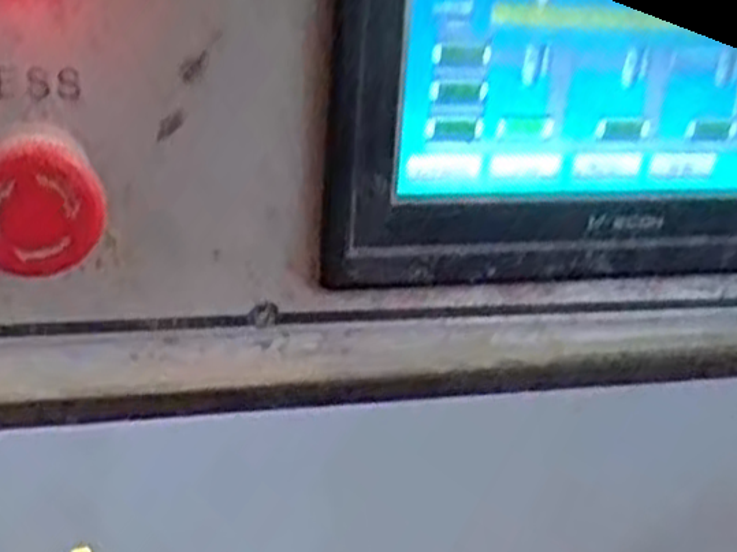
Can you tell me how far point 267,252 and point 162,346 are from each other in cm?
4.3

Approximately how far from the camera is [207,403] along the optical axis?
0.991 ft

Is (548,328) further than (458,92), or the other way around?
(548,328)

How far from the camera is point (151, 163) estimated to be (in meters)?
0.287

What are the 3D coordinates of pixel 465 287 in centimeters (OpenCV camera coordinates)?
(3.0, 0.4, 32.6)

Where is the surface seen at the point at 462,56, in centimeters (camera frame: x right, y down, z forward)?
(2.7, -6.3, 29.6)

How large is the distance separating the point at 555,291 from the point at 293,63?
0.120m

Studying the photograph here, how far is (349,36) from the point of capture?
28.5cm

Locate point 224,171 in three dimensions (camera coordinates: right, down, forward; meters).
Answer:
(-0.041, -0.030, 0.293)

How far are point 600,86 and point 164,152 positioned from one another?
0.473 feet

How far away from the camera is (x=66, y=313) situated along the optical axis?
291 millimetres

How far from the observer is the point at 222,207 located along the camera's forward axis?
0.975ft

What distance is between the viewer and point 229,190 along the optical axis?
296 millimetres

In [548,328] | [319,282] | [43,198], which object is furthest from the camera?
[548,328]

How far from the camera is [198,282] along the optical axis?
305 mm

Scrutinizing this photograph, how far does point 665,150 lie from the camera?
0.343 metres

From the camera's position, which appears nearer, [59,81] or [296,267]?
[59,81]

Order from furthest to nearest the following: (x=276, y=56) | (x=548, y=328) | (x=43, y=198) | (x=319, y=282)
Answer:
1. (x=548, y=328)
2. (x=319, y=282)
3. (x=276, y=56)
4. (x=43, y=198)

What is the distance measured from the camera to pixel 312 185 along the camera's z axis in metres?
0.298

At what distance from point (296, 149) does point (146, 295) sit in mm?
61

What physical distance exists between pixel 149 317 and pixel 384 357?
76 millimetres

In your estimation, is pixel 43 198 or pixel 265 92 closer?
pixel 43 198

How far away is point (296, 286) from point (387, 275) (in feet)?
0.092
